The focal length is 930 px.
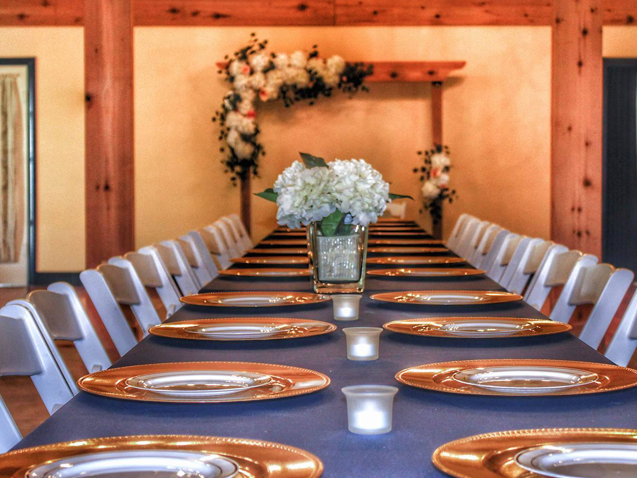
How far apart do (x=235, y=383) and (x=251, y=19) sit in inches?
312

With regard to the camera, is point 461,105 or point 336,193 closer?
point 336,193

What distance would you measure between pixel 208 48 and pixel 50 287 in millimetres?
7008

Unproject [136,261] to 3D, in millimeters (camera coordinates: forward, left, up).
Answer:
(3453, 672, -83)

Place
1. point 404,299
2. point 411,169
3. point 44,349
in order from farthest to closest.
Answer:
point 411,169 > point 404,299 > point 44,349

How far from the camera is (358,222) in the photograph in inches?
109

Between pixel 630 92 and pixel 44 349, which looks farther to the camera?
pixel 630 92

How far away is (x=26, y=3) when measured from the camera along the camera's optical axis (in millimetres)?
9256

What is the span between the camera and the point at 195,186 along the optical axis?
9253mm

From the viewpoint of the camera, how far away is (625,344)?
2.35 m

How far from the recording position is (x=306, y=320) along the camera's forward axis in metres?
2.29

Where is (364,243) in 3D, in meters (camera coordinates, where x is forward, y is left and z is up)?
(2.87, -0.14, -0.01)

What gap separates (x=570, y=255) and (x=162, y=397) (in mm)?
2379

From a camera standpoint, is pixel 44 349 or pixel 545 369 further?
pixel 44 349

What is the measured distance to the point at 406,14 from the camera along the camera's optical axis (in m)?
9.09

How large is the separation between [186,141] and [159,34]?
1.08 meters

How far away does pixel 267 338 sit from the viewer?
202 centimetres

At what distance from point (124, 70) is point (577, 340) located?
3826mm

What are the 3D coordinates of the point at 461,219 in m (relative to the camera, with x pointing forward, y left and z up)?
(7.46, -1.15, 0.15)

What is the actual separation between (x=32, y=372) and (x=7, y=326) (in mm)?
124

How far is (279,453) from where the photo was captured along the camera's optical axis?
1127mm

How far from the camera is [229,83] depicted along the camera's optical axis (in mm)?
8801

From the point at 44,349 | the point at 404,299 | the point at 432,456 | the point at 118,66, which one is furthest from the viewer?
the point at 118,66
